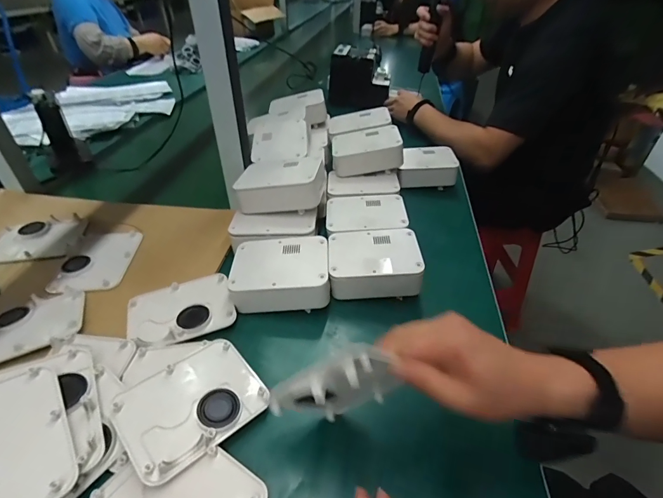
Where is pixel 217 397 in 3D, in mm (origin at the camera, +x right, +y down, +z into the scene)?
(-113, 146, 353)

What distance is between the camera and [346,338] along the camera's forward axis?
0.453 m

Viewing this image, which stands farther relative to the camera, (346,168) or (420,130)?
(420,130)

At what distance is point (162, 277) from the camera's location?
1.986 ft

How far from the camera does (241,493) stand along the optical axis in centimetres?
29.3

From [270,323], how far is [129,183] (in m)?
0.592

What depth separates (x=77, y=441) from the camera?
1.002ft

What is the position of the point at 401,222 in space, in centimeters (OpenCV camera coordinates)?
(10.7, -4.0, 54.6)

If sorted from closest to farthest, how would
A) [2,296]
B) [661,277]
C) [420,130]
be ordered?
1. [2,296]
2. [420,130]
3. [661,277]

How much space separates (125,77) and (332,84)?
0.877 meters

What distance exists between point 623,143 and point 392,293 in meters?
2.418

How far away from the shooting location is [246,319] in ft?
1.481

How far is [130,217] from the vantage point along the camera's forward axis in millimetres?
619

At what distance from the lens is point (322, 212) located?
0.605 meters

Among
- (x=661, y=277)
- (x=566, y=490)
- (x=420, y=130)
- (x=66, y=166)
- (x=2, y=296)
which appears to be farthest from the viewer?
(x=661, y=277)

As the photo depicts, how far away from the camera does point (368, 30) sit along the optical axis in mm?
2026

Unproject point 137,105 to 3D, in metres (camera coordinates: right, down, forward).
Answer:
(-0.584, -0.432, 1.079)

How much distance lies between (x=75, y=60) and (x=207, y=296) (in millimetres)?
1675

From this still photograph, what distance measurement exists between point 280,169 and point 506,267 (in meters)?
1.147

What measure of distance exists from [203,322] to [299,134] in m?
0.376

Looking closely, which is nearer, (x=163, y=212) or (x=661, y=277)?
(x=163, y=212)

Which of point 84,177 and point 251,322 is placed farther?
point 84,177

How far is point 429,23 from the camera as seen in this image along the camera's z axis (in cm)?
92.4
